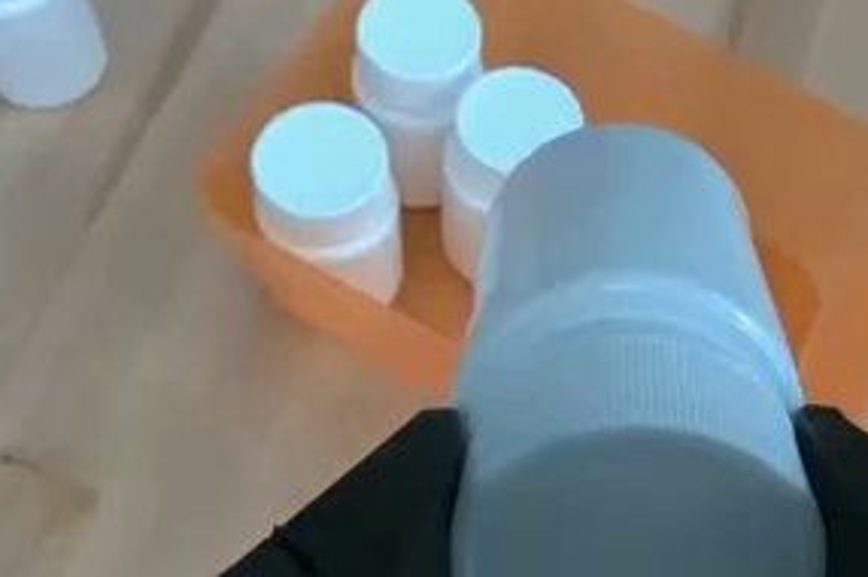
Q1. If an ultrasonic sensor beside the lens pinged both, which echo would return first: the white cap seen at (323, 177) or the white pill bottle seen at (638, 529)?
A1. the white pill bottle

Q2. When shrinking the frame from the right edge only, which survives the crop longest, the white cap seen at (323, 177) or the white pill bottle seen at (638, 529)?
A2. the white cap

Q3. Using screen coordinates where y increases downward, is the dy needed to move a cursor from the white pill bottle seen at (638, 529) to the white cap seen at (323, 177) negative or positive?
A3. negative

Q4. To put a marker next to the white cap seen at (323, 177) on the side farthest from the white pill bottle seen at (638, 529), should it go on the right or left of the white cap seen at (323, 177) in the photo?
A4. left

